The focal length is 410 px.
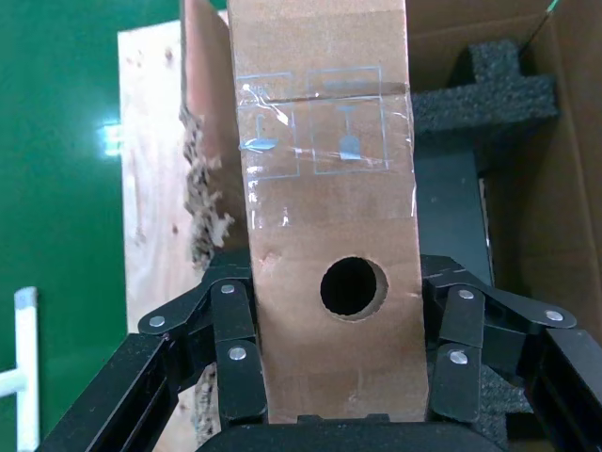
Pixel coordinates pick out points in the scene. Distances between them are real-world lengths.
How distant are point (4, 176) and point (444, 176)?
1.052 meters

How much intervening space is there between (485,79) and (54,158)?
38.36 inches

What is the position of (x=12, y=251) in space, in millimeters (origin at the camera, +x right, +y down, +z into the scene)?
(-723, 65, 1003)

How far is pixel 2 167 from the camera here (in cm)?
100.5

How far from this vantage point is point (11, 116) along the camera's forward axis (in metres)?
1.001

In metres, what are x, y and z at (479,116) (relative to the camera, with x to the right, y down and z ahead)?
(0.174, -0.107, 0.402)

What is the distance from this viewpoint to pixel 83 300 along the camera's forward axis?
0.971 meters

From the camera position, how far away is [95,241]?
3.168 feet

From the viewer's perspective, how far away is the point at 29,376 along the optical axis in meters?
0.988

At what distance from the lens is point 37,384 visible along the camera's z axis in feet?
3.241

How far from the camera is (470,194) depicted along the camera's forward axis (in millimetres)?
482

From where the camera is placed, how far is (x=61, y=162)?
98.0cm

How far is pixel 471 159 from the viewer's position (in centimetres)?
48.4

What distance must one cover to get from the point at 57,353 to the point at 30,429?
0.660 feet

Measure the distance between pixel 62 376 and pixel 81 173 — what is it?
497 millimetres

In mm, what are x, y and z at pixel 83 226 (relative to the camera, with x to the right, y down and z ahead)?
(-524, 1, 971)
